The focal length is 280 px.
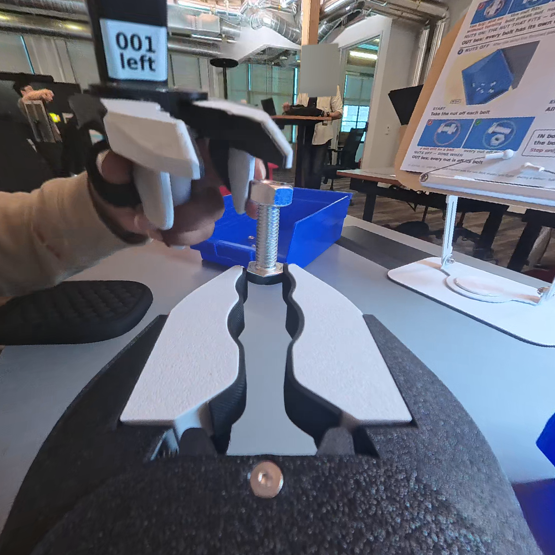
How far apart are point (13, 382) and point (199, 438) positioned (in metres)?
0.315

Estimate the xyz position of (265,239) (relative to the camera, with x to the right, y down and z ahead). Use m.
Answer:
(-0.006, -0.016, 0.118)

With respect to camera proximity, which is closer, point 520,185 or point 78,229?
point 78,229

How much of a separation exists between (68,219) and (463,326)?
0.448m

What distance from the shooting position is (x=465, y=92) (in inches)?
15.36

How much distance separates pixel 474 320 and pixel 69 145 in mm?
2928

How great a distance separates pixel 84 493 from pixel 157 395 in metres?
0.022

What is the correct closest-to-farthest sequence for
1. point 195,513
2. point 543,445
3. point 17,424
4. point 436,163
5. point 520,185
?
point 195,513, point 543,445, point 17,424, point 520,185, point 436,163

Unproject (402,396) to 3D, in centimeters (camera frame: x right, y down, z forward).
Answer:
(3.1, 3.0, 6.9)

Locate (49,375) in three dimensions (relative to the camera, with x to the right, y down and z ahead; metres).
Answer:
(-0.226, 0.098, 0.260)

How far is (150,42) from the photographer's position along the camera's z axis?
0.182 metres

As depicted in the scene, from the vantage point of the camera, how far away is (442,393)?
0.229 ft

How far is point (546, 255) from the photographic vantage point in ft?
8.663

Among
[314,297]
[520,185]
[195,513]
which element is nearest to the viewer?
[195,513]

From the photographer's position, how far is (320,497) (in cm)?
4.6

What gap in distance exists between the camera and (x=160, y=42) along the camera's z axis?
0.606 feet

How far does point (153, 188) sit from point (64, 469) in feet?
0.396

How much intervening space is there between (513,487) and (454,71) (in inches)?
19.14

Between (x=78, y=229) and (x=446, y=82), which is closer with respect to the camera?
(x=78, y=229)

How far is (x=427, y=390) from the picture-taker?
70 millimetres

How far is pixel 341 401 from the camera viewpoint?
6.7 cm

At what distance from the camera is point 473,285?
43.4 centimetres

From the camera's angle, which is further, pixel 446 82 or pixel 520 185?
pixel 446 82
